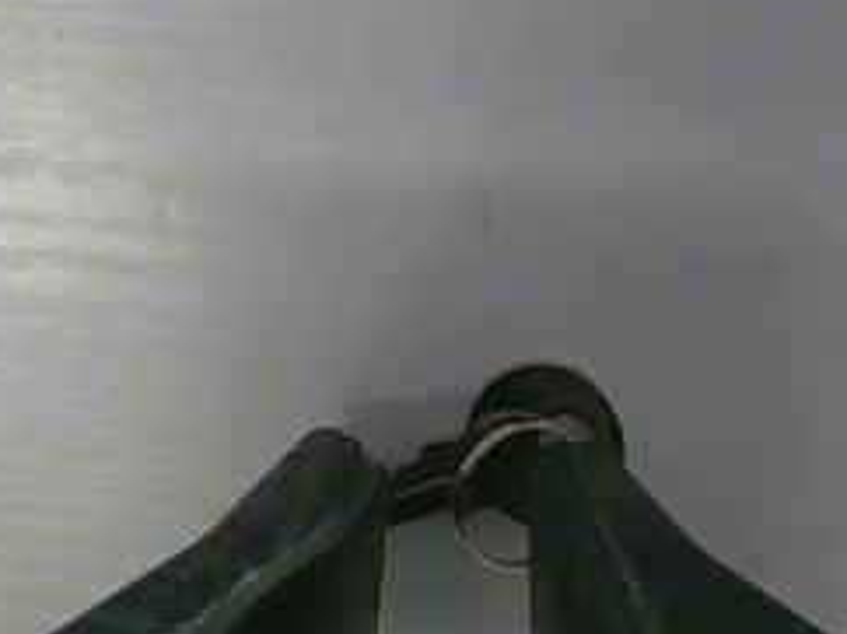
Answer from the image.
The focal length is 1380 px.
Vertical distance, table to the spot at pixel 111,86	0 centimetres
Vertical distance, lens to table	14 centimetres
